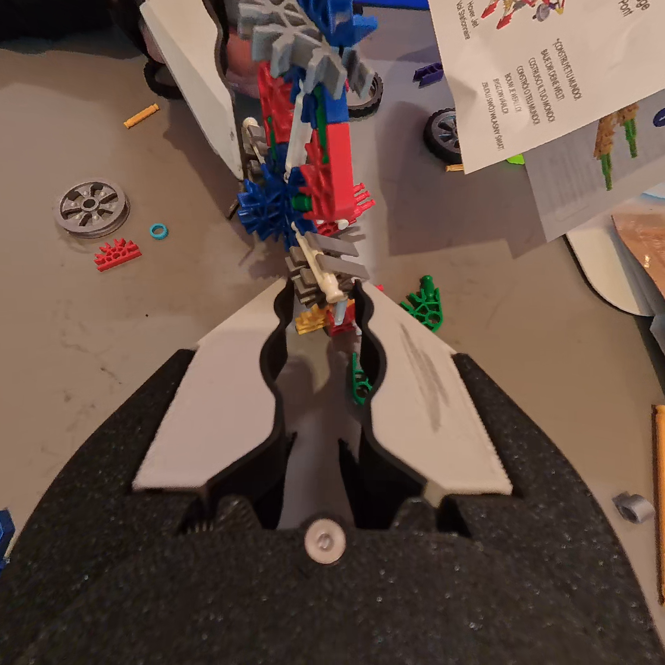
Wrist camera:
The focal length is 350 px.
Input: Given 0.08 m, is the spot at [191, 561] nearer the camera than that?
Output: Yes.
Input: Compare the spot at [579, 170] with the spot at [276, 187]: which one is closer to the camera?
Output: The spot at [276, 187].
Input: What's the camera depth reading for the spot at [485, 367]?
Output: 0.182 m.
Input: Determine whether the spot at [191, 452] or the spot at [120, 151] is closer to the camera.
Output: The spot at [191, 452].
